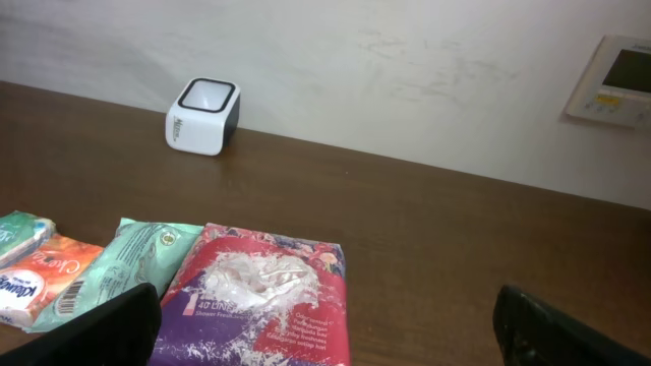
Query: Would a person facing the camera see the mint wipes pouch at (25,229) to the left of the mint-green packet at (140,258)?
Result: no
Query: For the mint wipes pouch at (25,229) to have a smaller x coordinate than the mint-green packet at (140,258), which way must the x-axis increase across the image: left or right?
Result: right
Query: Suppose the picture is drawn on a screen starting at its top row. Which shows up first, the barcode at (66,301) or the mint wipes pouch at (25,229)?
Result: the mint wipes pouch
